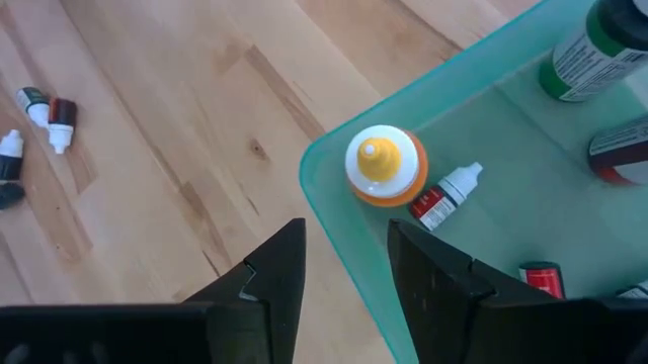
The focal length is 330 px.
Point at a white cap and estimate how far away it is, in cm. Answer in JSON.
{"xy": [458, 182], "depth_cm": 18.9}
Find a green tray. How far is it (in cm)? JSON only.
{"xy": [541, 212], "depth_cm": 19.0}
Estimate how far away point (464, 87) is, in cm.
20.6
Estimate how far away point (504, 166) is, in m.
0.197
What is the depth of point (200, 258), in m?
0.253
